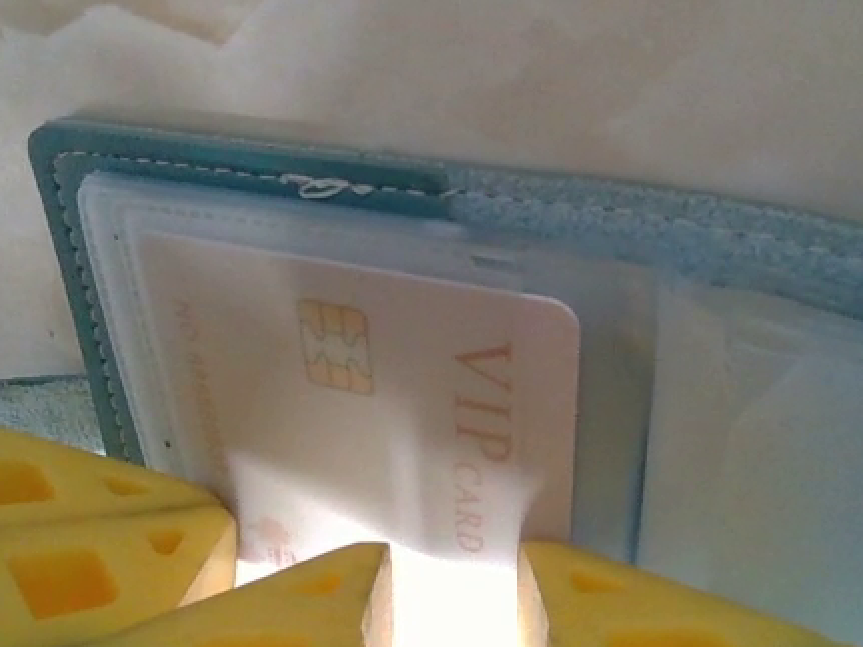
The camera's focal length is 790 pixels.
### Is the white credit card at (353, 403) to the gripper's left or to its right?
Should be left.

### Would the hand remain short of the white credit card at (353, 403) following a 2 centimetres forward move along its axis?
No.

